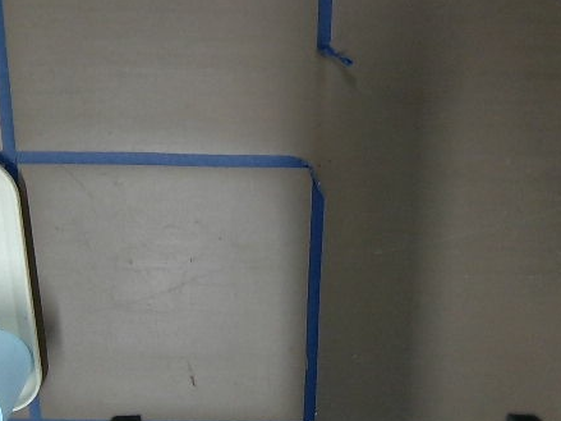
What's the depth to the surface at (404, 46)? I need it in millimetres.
Approx. 442 mm.
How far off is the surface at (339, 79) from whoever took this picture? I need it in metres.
Approx. 0.449 m.
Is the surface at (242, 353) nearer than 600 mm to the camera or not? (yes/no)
Yes.
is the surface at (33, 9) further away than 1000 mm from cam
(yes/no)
No.
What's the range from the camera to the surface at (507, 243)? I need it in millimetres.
Approx. 483 mm.
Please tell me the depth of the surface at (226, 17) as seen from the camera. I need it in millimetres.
Approx. 437 mm.
